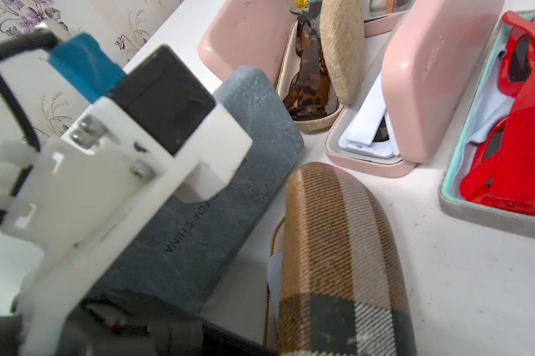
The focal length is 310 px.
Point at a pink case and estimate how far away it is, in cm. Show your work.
Position in the image: (245, 38)
Opposite edges: (222, 7), (285, 47)
Apparent size = √((285 − 222)² + (47 − 7)²) = 75 px
True size ≈ 6.6 cm
Distance = focal length × true size / apparent size = 310 × 6.6 / 75 = 27.3 cm
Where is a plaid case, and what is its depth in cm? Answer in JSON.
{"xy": [345, 316], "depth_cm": 9.4}
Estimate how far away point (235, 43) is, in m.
0.261
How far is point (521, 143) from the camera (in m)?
0.163
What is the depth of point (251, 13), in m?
0.281
